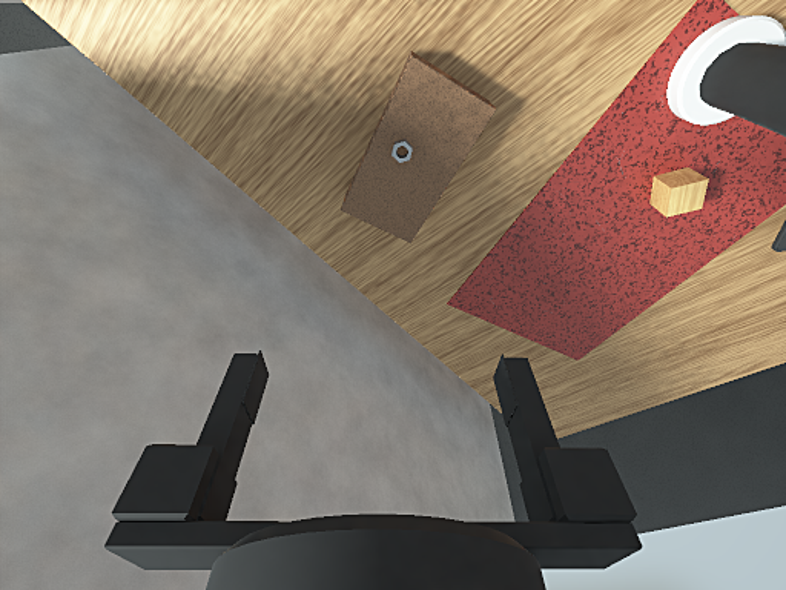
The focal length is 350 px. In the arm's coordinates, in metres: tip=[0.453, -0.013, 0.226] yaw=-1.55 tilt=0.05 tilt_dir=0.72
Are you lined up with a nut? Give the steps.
Nut: at (401, 157)
Spot straight below the gripper: (395, 146)
Offset right in the image ~ 0.007 m
Offset up in the image ~ -0.012 m
Image right, in the arm's axes = (cos(yaw), sin(yaw)) = (cos(-1.55), sin(-1.55)) = (0.021, -1.000)
Image up, in the arm's axes = (-sin(yaw), cos(yaw)) = (1.000, 0.021)
Move = offset right * image right + offset up * image up = 0.007 * (0.021, -1.000) + (-0.012) * (1.000, 0.021) = (-0.012, -0.007) m
Target = tip + move = (0.453, -0.013) + (-0.012, -0.007) = (0.441, -0.020) m
Distance to move = sqrt((-0.012)**2 + (-0.007)**2) = 0.014 m
Lined up (within 0.02 m)? 0.014 < 0.02, so yes
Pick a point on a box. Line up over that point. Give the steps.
Box: at (435, 152)
Spot straight below the gripper: (395, 146)
Offset right in the image ~ 0.043 m
Offset up in the image ~ -0.008 m
Image right, in the arm's axes = (cos(yaw), sin(yaw)) = (cos(-1.55), sin(-1.55)) = (0.021, -1.000)
Image up, in the arm's axes = (-sin(yaw), cos(yaw)) = (1.000, 0.021)
Move = offset right * image right + offset up * image up = 0.043 * (0.021, -1.000) + (-0.008) * (1.000, 0.021) = (-0.007, -0.043) m
Target = tip + move = (0.453, -0.013) + (-0.007, -0.043) = (0.446, -0.056) m
Distance to move = sqrt((-0.007)**2 + (-0.043)**2) = 0.044 m
Lined up before moving (within 0.02 m)? 0.044 >= 0.02, so no
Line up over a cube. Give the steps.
Cube: at (679, 191)
Spot straight below the gripper: (395, 146)
Offset right in the image ~ 0.320 m
Offset up in the image ~ -0.039 m
Image right, in the arm's axes = (cos(yaw), sin(yaw)) = (cos(-1.55), sin(-1.55)) = (0.021, -1.000)
Image up, in the arm's axes = (-sin(yaw), cos(yaw)) = (1.000, 0.021)
Move = offset right * image right + offset up * image up = 0.320 * (0.021, -1.000) + (-0.039) * (1.000, 0.021) = (-0.032, -0.321) m
Target = tip + move = (0.453, -0.013) + (-0.032, -0.321) = (0.421, -0.334) m
Distance to move = sqrt((-0.032)**2 + (-0.321)**2) = 0.323 m
Lined up before moving (within 0.02 m)? 0.323 >= 0.02, so no
